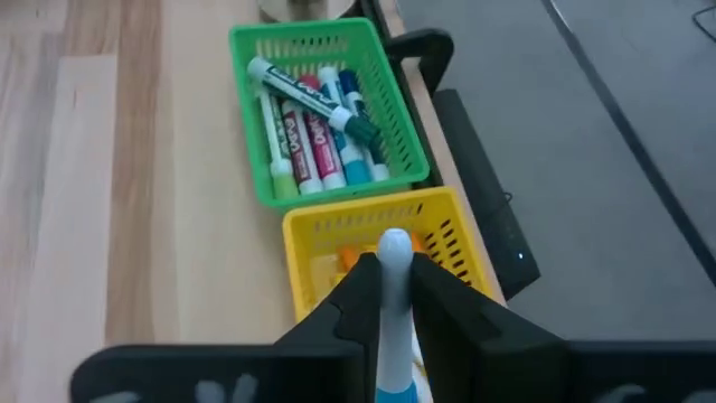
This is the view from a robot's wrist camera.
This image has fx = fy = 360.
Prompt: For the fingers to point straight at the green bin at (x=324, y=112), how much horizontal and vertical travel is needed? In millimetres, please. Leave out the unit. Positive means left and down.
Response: [+37, -24]

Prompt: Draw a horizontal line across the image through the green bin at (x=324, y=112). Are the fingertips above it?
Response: No.

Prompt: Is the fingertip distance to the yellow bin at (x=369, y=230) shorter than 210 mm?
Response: Yes.

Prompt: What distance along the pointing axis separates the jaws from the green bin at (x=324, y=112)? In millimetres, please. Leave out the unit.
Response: 187

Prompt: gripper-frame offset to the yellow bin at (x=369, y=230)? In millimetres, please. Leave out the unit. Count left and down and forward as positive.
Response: [+3, +51, +137]

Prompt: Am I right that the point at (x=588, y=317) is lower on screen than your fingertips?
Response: Yes.

